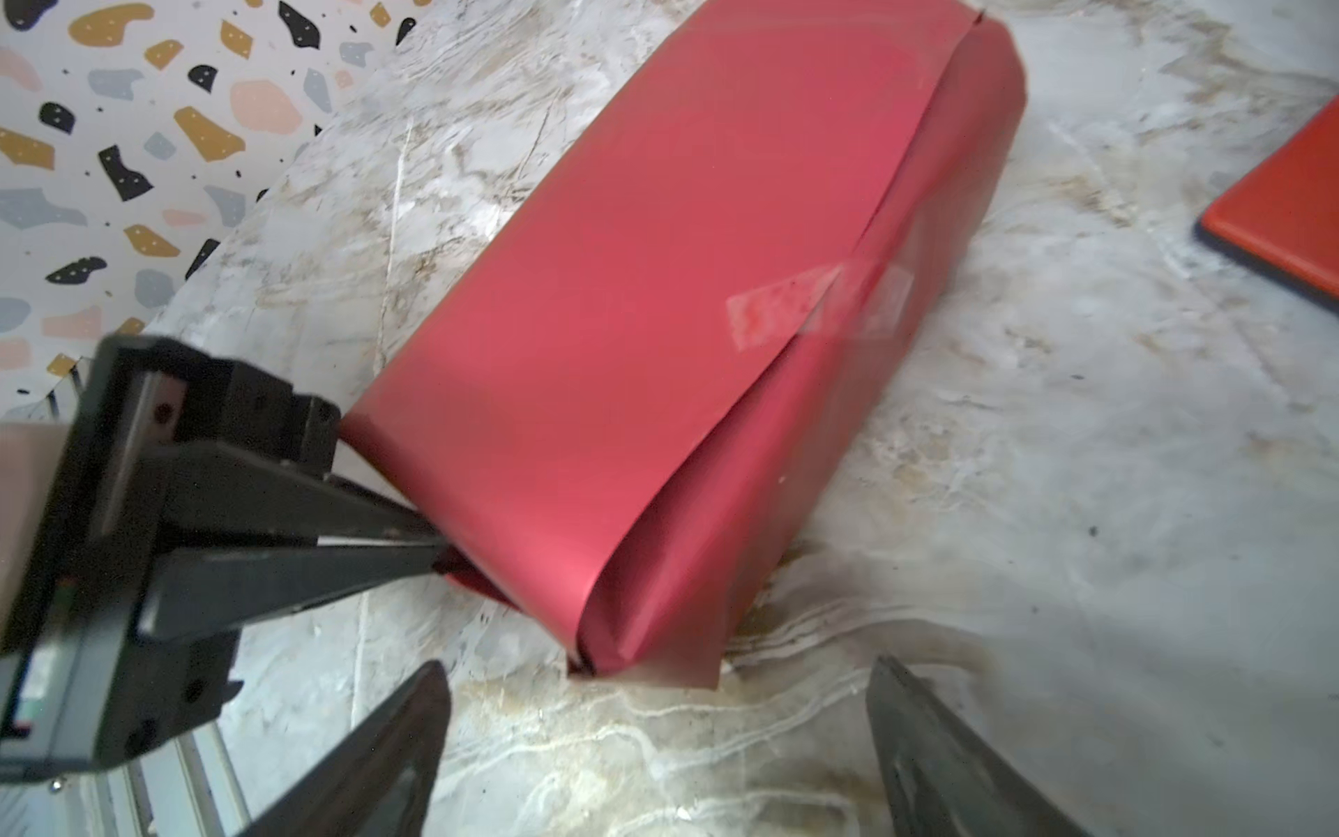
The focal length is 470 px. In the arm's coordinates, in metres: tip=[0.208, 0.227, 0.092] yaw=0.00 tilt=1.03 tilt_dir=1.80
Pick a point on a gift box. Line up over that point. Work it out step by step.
Gift box: at (625, 399)
Where the gripper would land: (719, 684)
Offset right in the picture: about -0.005 m
Offset up in the picture: about 0.059 m
Picture right, in the arm's axes = (cos(yaw), sin(yaw)) = (cos(0.00), sin(0.00)) = (1.000, 0.000)
Picture up, in the arm's axes = (-sin(yaw), cos(yaw)) = (0.000, 1.000)
Move = offset right * picture right + offset up * picture up = -0.005 * (1.000, 0.000) + 0.059 * (0.000, 1.000) = (-0.005, 0.059) m
New position = tip + move = (0.208, 0.227) + (-0.005, 0.059) = (0.203, 0.286) m
Distance to move = sqrt((-0.005)^2 + 0.059^2) = 0.059 m
Lined up before moving (within 0.02 m)? 0.059 >= 0.02, so no
